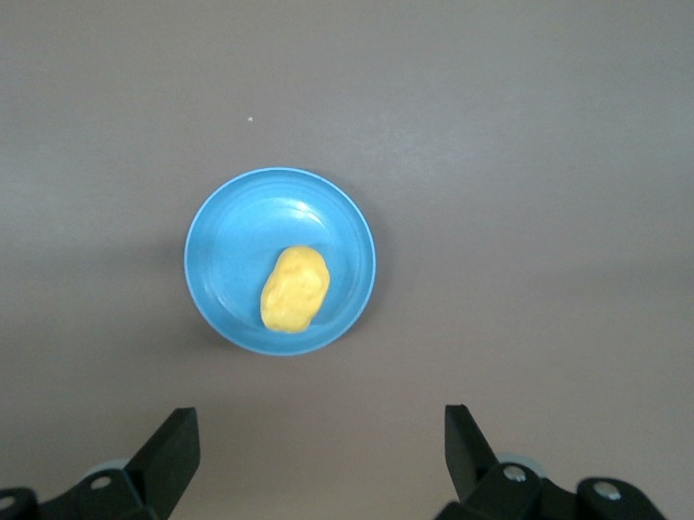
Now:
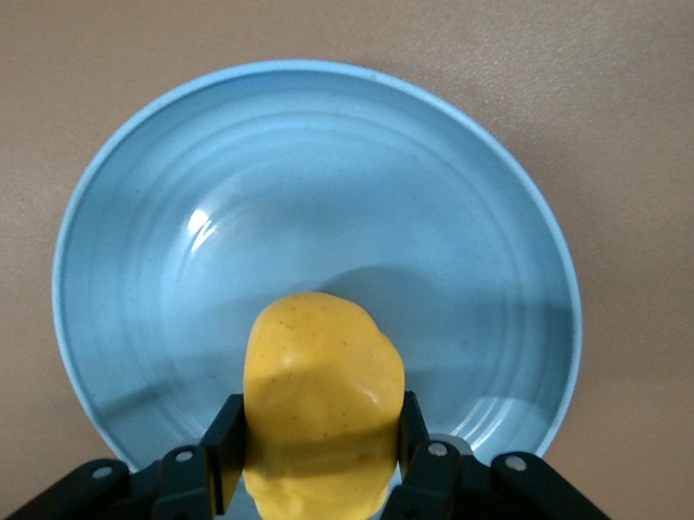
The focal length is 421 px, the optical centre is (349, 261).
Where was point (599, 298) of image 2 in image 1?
[392, 262]
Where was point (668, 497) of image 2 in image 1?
[413, 346]
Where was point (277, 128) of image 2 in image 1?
[288, 184]
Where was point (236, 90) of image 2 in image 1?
[278, 170]
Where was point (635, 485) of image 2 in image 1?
[402, 340]
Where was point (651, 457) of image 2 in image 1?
[408, 328]
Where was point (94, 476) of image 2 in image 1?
on the gripper
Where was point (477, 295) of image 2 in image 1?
[349, 253]
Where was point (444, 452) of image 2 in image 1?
on the gripper
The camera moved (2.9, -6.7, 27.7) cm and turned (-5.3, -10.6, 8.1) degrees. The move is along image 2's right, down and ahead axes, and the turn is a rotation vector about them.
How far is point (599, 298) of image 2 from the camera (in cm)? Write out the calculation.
Match in image 1: (392, 262)
Lens distortion: small
Without the rotation = (392, 262) rotated by (5.3, 10.6, -8.1) degrees = (470, 210)
Disparity in x = 470 − 599 = -129 px
Pixels from centre = 470 − 349 = 121 px
Depth = (focal length × move right − pixels from centre × move ahead) ÷ disparity = (421 × 2.9 − 121 × 27.7) ÷ (-129) = (1220.9 − 3351.7) ÷ (-129) = -2130.8 ÷ (-129) = 16.5 cm
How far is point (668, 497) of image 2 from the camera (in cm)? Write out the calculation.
Match in image 1: (413, 346)
Lens distortion: small
Without the rotation = (413, 346) rotated by (5.3, 10.6, -8.1) degrees = (504, 293)
Disparity in y = 293 − 497 = -204 px
Pixels from centre = 293 − 261 = 32 px
Depth = (focal length × move down − pixels from centre × move ahead) ÷ disparity = (421 × (-6.7) − 32 × 27.7) ÷ (-204) = (-2820.7 − 886.4) ÷ (-204) = -3707.1 ÷ (-204) = 18.2 cm
